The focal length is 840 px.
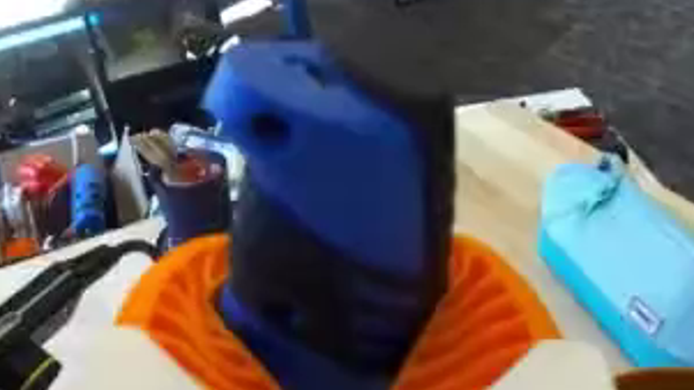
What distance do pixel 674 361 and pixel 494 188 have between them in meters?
0.320

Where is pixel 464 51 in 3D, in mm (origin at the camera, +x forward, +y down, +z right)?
(3280, -550, 450)

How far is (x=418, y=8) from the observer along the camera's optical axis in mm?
3764

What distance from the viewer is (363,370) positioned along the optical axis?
0.147 m

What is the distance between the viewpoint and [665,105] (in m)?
2.727

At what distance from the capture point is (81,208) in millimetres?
1268

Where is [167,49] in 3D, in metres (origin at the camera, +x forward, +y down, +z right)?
(2.351, -0.406, -0.503)

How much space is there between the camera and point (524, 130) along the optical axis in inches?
37.79

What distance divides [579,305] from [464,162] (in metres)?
0.264

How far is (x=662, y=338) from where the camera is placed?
58.0 cm

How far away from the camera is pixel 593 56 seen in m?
3.098

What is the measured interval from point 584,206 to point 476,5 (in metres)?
3.130

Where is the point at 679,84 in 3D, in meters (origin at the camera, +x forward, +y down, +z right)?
(2.841, -0.366, 1.096)

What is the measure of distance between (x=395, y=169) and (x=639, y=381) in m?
0.412

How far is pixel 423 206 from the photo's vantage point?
0.134 meters

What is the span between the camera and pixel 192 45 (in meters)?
2.414
